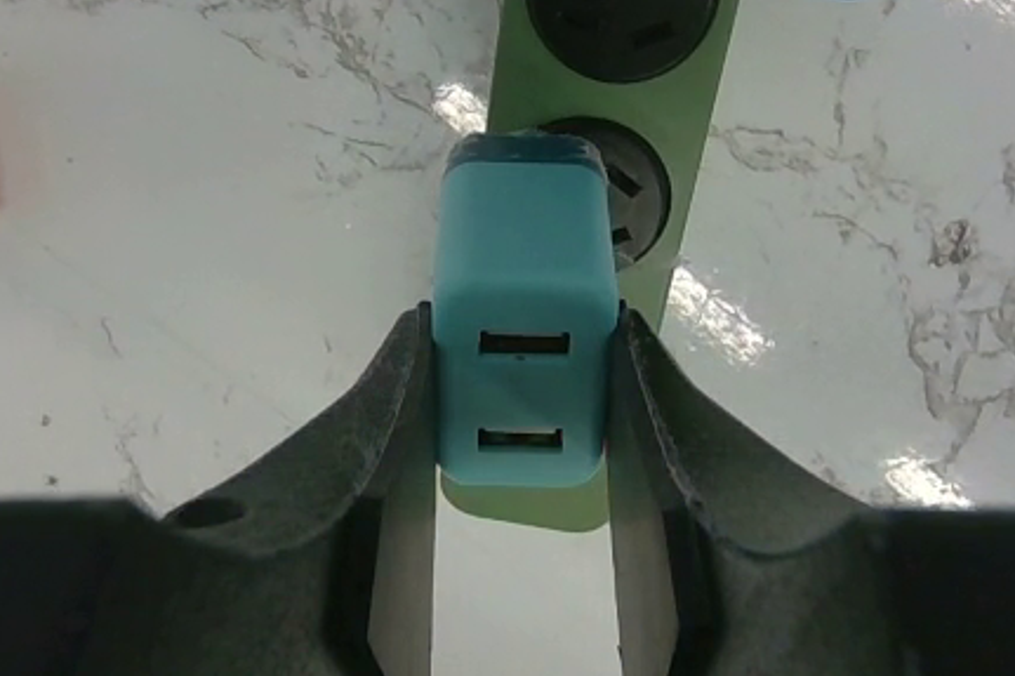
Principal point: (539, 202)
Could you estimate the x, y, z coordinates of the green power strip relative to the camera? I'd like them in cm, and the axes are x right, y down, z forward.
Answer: -0.1, -2.2, 18.8
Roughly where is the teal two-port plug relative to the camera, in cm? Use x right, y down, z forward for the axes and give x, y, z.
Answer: -0.2, 1.0, 12.5
